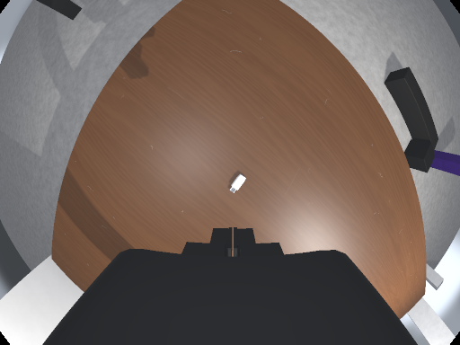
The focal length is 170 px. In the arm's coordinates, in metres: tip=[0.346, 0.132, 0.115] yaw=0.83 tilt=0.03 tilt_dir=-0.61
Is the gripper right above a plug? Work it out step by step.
Plug: at (237, 182)
Where the gripper would land: (232, 179)
Offset right in the picture ≈ 0.006 m
Offset up in the picture ≈ -0.004 m
Picture right, in the arm's axes = (cos(yaw), sin(yaw)) = (cos(0.83), sin(0.83)) = (0.675, 0.738)
Picture up, in the arm's axes = (-sin(yaw), cos(yaw)) = (-0.738, 0.675)
Move = offset right × picture right + offset up × picture up = 0.006 × (0.675, 0.738) + (-0.004) × (-0.738, 0.675) = (0.007, 0.002) m
Goal = tip + move = (0.346, 0.132) + (0.007, 0.002) = (0.353, 0.134) m
Distance to move = √(0.007² + 0.002²) = 0.007 m
Lined up (within 0.02 m)? 0.007 < 0.02, so yes
